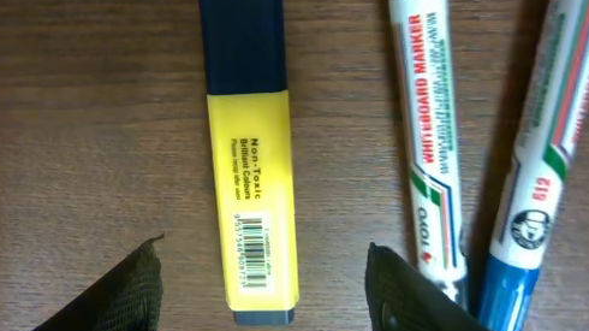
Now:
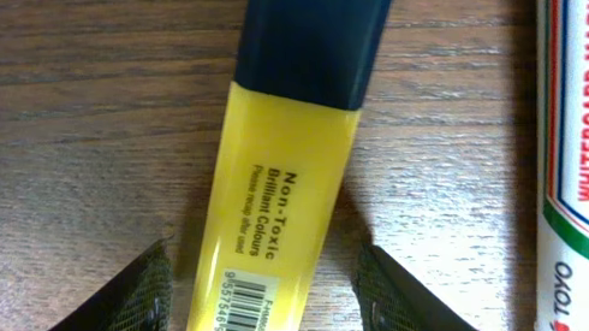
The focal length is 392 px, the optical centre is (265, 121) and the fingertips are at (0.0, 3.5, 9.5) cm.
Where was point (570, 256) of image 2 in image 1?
[425, 203]
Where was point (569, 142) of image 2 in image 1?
[414, 125]
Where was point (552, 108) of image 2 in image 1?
[406, 105]
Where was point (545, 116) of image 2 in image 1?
[404, 110]
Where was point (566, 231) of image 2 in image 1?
[421, 185]
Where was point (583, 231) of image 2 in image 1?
[430, 184]
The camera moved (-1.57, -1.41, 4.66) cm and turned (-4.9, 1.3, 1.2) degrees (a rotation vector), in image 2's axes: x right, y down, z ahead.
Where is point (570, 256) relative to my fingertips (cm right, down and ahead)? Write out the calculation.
Match in image 1: (425, 203)
Lens distortion: small
Corrected for the turn = (425, 203) rotated by (4.9, -1.3, -1.2) degrees = (414, 165)
Parallax in x = 414 - 570 = -156 px
Pixels from centre = 414 - 265 = 149 px
Depth = (focal length × move right - pixels from centre × move ahead) / parallax = (392 × (-1.57) - 149 × 4.66) / (-156) = (-615.44 - 694.34) / (-156) = -1309.78 / (-156) = 8.4 cm
Right of the camera = (x - centre x) × depth / focal length = (570 - 265) × 8.4 / 392 = 6.5 cm
Down from the camera = (y - centre y) × depth / focal length = (256 - 121) × 8.4 / 392 = 2.9 cm
From the fingertips = (right, down, depth) - fingertips = (6.5, 2.9, 8.4) - (0.0, 3.5, 9.5) = (6.5, -0.6, -1.1) cm
Between the fingers? no
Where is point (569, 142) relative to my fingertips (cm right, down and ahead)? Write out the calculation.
Match in image 1: (414, 125)
Lens distortion: small
Corrected for the turn = (414, 125) rotated by (4.9, -1.3, -1.2) degrees = (404, 89)
Parallax in x = 404 - 569 = -165 px
Pixels from centre = 404 - 265 = 139 px
Depth = (focal length × move right - pixels from centre × move ahead) / parallax = (392 × (-1.57) - 139 × 4.66) / (-165) = (-615.44 - 647.74) / (-165) = -1263.18 / (-165) = 7.7 cm
Right of the camera = (x - centre x) × depth / focal length = (569 - 265) × 7.7 / 392 = 6.0 cm
Down from the camera = (y - centre y) × depth / focal length = (142 - 121) × 7.7 / 392 = 0.4 cm
From the fingertips = (right, down, depth) - fingertips = (6.0, 0.4, 7.7) - (0.0, 3.5, 9.5) = (6.0, -3.1, -1.8) cm
Between the fingers? no
